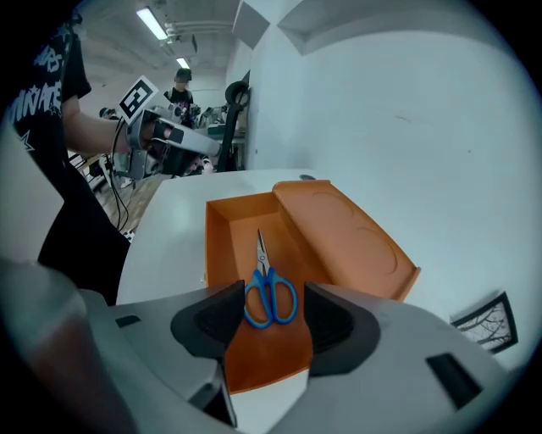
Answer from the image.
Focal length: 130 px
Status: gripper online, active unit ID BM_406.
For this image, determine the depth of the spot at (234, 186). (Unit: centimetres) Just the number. 40.6
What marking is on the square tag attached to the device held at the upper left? It has a black-and-white blocky pattern, like a printed visual marker.
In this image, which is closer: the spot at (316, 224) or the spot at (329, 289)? spot at (329, 289)
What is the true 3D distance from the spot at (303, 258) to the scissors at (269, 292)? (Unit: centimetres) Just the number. 8.3
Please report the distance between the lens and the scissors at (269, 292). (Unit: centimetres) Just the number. 17.4
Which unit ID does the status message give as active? BM_406
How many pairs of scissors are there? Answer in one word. One
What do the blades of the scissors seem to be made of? They seem to be made of metal.
